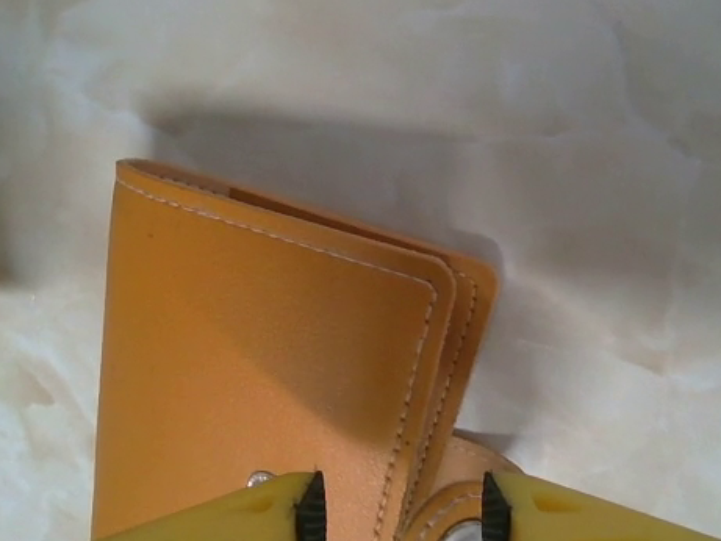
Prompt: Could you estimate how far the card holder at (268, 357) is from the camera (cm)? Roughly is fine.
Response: approximately 11 centimeters

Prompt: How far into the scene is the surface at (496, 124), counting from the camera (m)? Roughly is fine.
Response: approximately 0.11 meters

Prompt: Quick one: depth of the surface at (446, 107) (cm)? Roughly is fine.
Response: approximately 12 centimeters

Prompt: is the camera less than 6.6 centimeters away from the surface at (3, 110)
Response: nope

